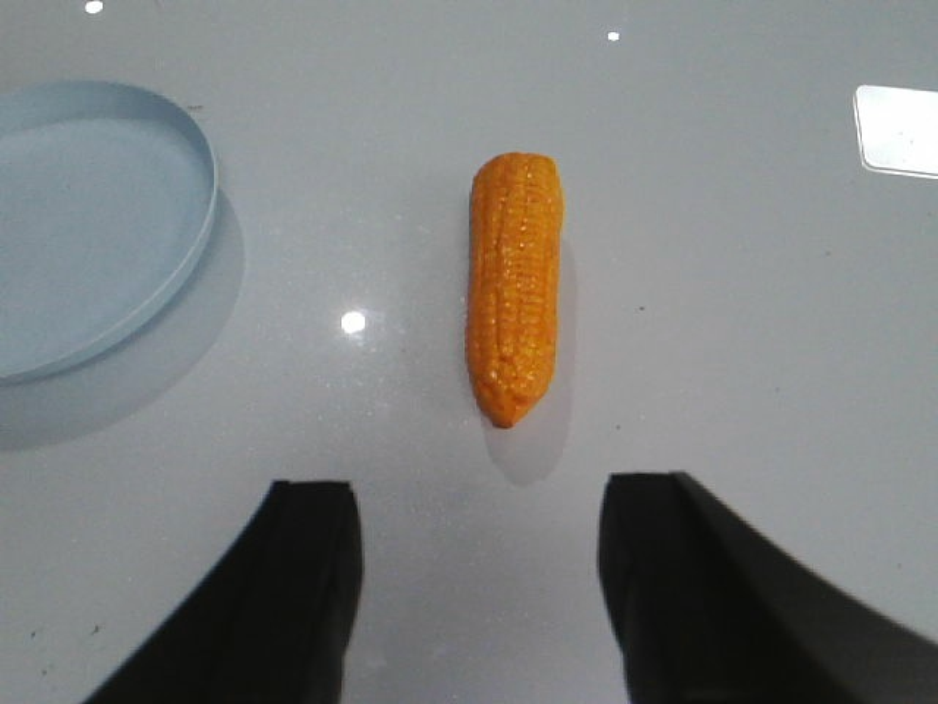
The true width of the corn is 0.038 m.
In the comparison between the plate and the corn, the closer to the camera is the corn.
